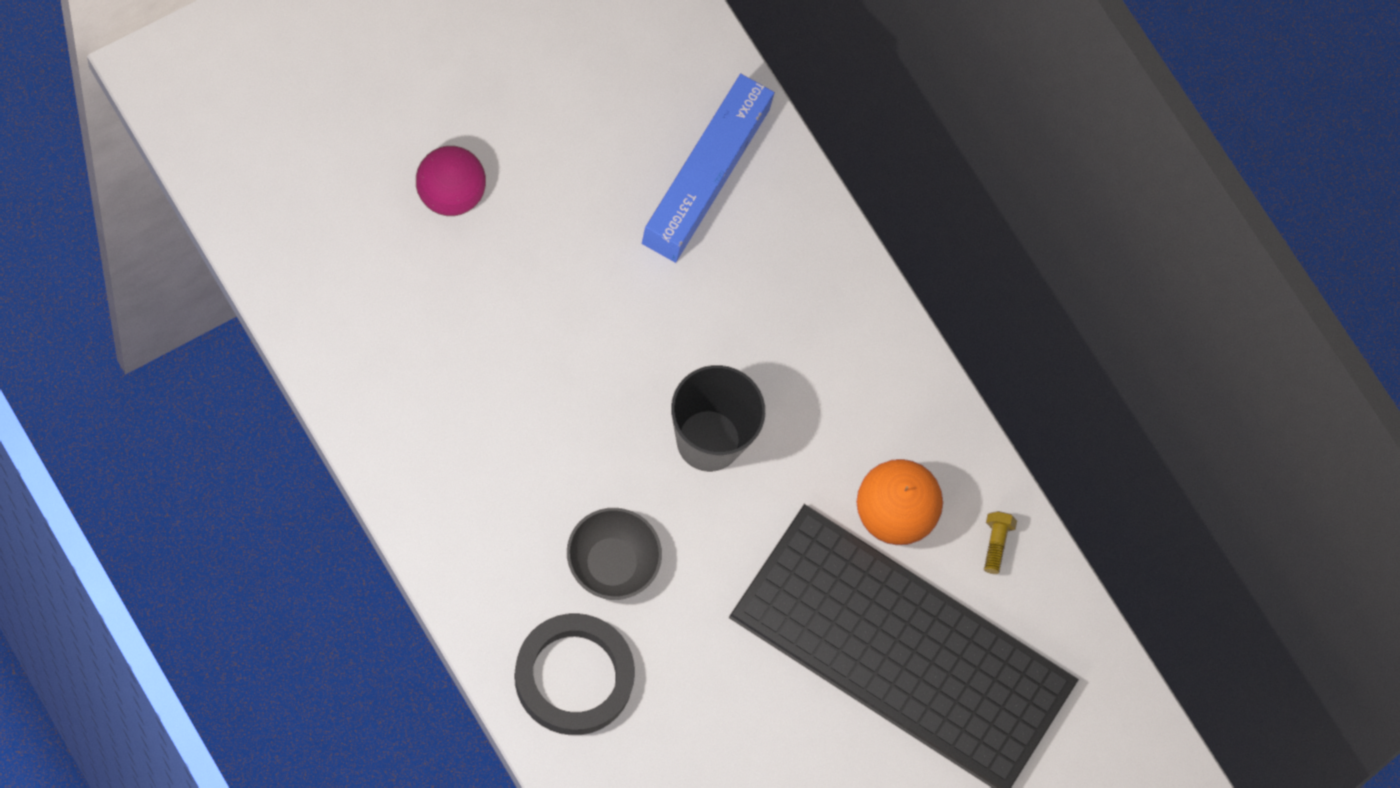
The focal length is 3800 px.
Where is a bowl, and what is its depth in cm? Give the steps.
Location: (614, 553)
Edge pixels: (566, 553), (661, 553)
Apparent span = 661 - 566 = 95 px
Physical span ≈ 8.7 cm
Distance = focal length * physical span / apparent span = 3800 * 8.7 / 95 = 348.0 cm
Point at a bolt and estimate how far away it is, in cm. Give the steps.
Location: (997, 539)
Edge pixels: (998, 573), (1002, 512)
Apparent span = sqrt((1002 - 998)^2 + (573 - 512)^2) = 61 px
Physical span ≈ 5.7 cm
Distance = focal length * physical span / apparent span = 3800 * 5.7 / 61 = 355.1 cm
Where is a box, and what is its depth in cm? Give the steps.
Location: (707, 168)
Edge pixels: (656, 251), (759, 84)
Apparent span = sqrt((759 - 656)^2 + (251 - 84)^2) = 196 px
Physical span ≈ 19.2 cm
Distance = focal length * physical span / apparent span = 3800 * 19.2 / 196 = 372.2 cm
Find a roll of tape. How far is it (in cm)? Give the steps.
Location: (585, 631)
Edge pixels: (555, 731), (593, 616)
Apparent span = sqrt((593 - 555)^2 + (731 - 616)^2) = 121 px
Physical span ≈ 11.2 cm
Distance = focal length * physical span / apparent span = 3800 * 11.2 / 121 = 351.7 cm
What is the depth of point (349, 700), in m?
4.377
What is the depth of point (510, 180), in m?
3.610
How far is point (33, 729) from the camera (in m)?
4.332
